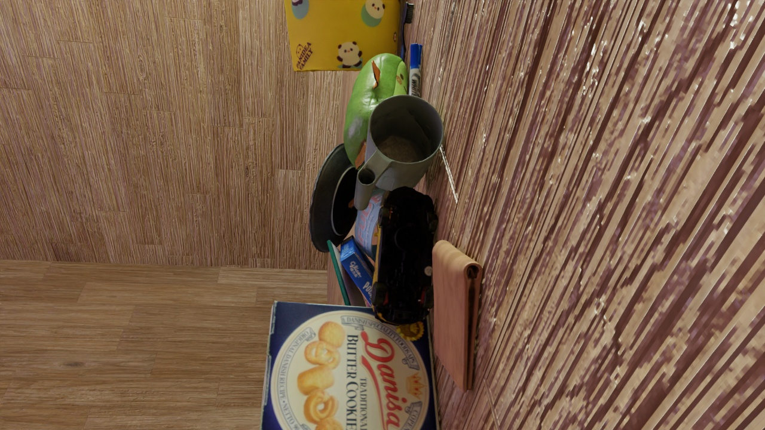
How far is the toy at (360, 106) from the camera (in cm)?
80.6
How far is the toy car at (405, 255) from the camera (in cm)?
61.5
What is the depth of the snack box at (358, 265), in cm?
81.9
